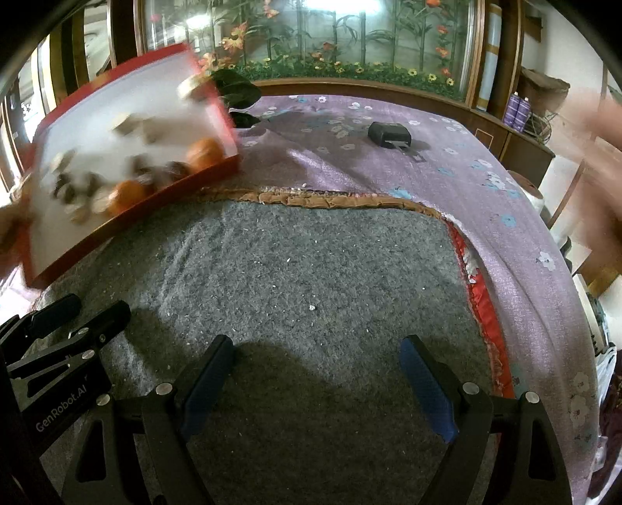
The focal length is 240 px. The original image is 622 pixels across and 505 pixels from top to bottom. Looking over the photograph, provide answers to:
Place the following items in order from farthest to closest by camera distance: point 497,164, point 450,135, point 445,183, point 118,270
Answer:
point 450,135 > point 497,164 > point 445,183 > point 118,270

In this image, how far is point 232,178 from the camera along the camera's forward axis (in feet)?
0.679

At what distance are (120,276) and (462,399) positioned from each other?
221mm

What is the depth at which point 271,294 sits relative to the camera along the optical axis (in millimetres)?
136

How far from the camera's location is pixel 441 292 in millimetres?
132

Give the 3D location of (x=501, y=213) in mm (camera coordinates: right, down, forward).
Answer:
(202, -67, 193)

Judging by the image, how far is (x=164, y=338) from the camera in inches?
4.59

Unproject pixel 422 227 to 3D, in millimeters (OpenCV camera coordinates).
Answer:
(77, -35, 156)

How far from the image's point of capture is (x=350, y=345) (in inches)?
4.60

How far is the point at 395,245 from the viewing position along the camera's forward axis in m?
0.155

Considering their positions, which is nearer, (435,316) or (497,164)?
(435,316)

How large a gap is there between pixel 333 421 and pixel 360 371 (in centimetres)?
2.8

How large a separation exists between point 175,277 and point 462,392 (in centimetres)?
16.9

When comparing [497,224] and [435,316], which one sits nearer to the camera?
[435,316]

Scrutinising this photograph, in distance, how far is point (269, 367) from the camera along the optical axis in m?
0.110

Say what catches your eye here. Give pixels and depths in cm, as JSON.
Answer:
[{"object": "grey felt mat", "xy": [311, 264], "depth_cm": 14.8}]

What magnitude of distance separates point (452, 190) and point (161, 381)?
0.298 meters

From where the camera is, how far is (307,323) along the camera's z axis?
12.5 cm
